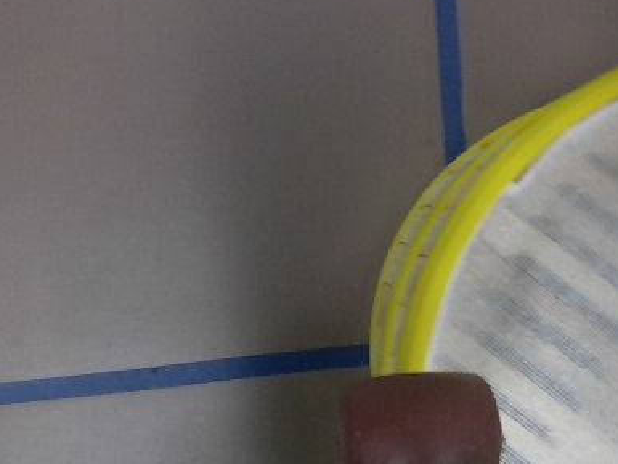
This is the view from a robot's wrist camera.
1. which is nearer, the point at x=344, y=103 or the point at x=512, y=227
Tell me briefly.
Going with the point at x=512, y=227.
2. Looking at this photo, what's the depth of the point at x=389, y=278? In cm, please. Tell me briefly.
It's about 29.6cm away.
3. Depth of the point at x=37, y=313 from the viewer? In cm, please. Tell me briefly.
It's about 33.8cm away.
4. Distance of the point at x=182, y=370 from the lens? In cm, please. Tell me briefly.
Close to 33.6cm.
5. Depth of the point at x=61, y=281 from the viewer? In cm, please. Tell me briefly.
Somewhere near 33.8cm.
6. I'd like the distance from the camera to the point at x=61, y=440. In cm, please. Tell me briefly.
Roughly 33.9cm.
